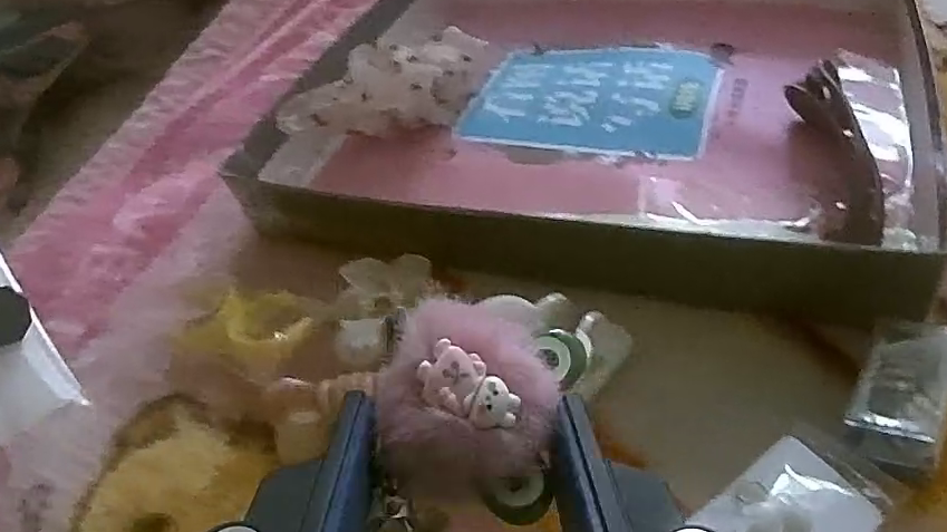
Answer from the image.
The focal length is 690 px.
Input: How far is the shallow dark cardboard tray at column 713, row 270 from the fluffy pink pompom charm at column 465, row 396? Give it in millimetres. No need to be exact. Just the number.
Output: 131
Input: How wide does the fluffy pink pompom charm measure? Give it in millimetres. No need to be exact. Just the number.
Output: 31
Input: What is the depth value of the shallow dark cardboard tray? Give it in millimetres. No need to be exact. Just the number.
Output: 211
